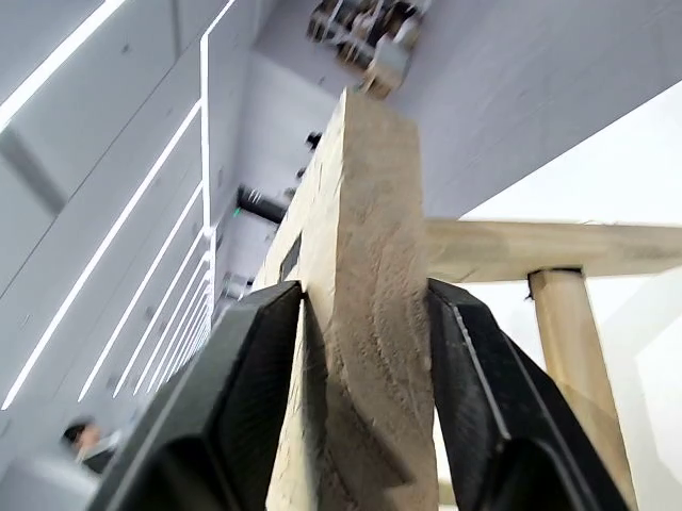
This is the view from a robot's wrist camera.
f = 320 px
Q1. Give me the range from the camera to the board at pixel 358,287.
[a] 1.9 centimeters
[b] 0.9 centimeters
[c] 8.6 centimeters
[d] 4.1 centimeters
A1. [c] 8.6 centimeters

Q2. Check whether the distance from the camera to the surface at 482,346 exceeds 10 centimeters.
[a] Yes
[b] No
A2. [b] No

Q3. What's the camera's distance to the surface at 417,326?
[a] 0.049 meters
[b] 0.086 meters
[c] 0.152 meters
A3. [b] 0.086 meters

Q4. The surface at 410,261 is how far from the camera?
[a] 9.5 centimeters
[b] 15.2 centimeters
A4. [a] 9.5 centimeters

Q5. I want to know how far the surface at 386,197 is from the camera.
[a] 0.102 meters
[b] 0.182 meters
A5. [a] 0.102 meters

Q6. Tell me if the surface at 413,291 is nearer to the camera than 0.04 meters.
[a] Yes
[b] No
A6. [b] No

